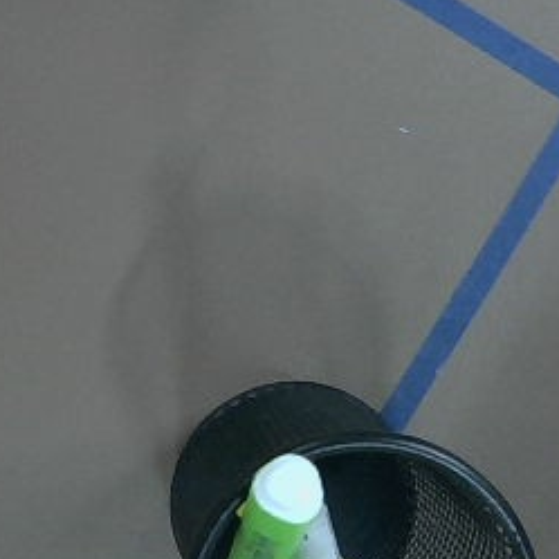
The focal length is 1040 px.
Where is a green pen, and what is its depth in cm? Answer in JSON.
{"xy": [286, 495], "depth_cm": 22.9}
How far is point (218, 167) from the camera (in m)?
0.346
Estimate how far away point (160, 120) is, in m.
0.345
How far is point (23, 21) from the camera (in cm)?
34.1
